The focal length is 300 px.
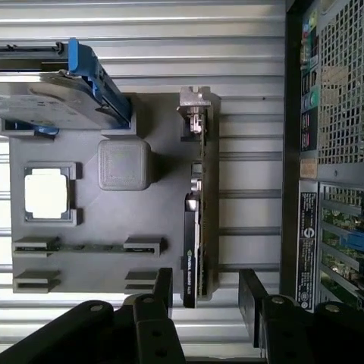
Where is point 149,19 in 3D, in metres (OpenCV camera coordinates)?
(-0.033, -0.167, 0.309)

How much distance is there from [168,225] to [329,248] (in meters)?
0.154

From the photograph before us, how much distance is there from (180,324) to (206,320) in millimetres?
29

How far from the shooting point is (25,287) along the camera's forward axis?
0.291 metres

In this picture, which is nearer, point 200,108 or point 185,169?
point 200,108

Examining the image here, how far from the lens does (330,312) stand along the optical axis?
10.2 centimetres

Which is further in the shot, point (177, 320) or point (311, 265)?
point (177, 320)

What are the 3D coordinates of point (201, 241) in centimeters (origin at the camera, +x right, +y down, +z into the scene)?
(1.5, 4.6, 23.7)

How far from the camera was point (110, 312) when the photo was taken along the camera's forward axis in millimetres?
103

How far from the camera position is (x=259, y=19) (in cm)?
30.5

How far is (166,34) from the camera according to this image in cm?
30.9

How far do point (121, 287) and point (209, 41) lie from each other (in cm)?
27.2

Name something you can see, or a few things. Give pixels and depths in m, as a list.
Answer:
- grey block (125, 162): 0.169 m
- square silver CPU chip (45, 193): 0.296 m
- gpu (197, 205): 0.235 m

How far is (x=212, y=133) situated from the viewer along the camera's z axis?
0.997ft

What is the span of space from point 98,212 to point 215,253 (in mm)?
128

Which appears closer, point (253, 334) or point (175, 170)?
point (253, 334)

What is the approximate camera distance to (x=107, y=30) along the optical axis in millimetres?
310

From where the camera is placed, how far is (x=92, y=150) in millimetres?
307
